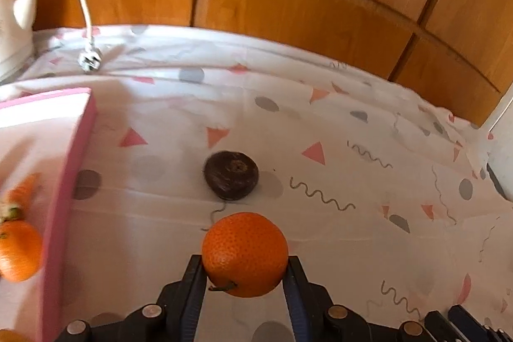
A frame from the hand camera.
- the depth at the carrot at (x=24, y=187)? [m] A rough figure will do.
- Maybe 0.14 m.
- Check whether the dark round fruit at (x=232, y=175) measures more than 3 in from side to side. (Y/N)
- N
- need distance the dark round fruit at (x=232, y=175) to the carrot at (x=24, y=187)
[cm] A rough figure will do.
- Roughly 17 cm in a straight line.
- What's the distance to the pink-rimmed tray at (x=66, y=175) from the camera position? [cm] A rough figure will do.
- Depth: 15 cm.
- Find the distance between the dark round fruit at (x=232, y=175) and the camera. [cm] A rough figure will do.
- That's 20 cm.
